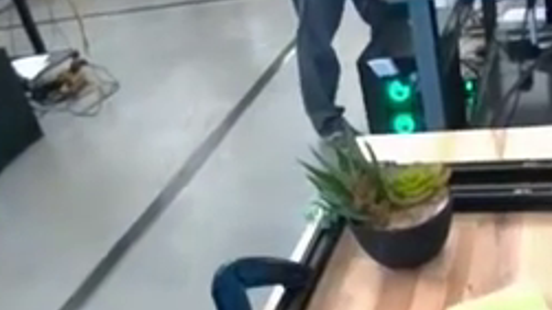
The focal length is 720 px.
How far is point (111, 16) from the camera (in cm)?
522.8
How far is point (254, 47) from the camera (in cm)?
412.7
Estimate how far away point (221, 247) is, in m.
2.405
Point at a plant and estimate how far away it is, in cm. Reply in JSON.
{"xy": [374, 194], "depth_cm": 65.1}
